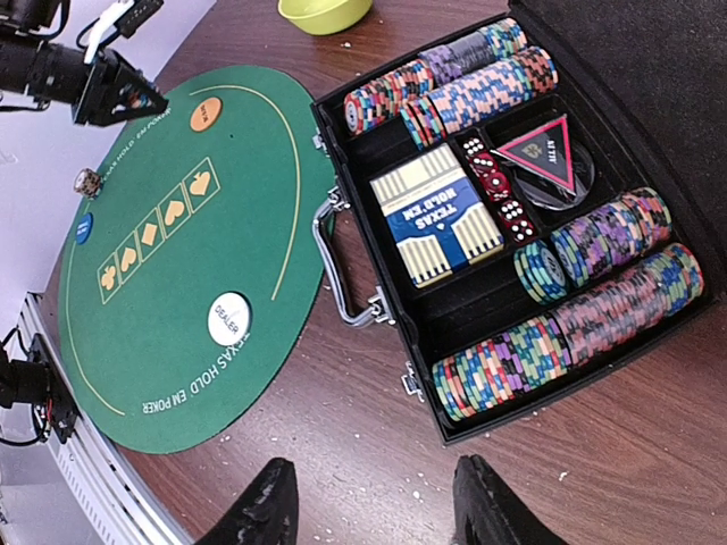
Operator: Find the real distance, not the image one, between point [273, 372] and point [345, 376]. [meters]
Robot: 0.063 m
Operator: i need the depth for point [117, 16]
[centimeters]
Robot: I'd say 25.5 cm.
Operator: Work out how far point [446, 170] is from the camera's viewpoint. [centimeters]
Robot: The depth is 26.6 cm.
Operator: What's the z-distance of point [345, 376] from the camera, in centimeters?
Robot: 28.0 cm or so.
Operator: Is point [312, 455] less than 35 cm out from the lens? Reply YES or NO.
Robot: YES
